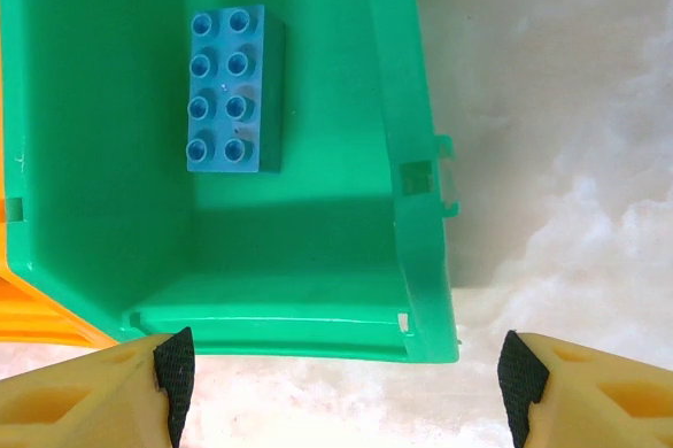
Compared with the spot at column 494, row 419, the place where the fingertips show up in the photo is higher.
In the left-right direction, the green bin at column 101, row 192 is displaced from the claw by 8.0 cm to the left.
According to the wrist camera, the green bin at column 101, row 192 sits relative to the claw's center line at 0.5 cm up.
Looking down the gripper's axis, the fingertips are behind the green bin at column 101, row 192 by 6.5 cm.
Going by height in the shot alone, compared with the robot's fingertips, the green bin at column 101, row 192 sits higher.
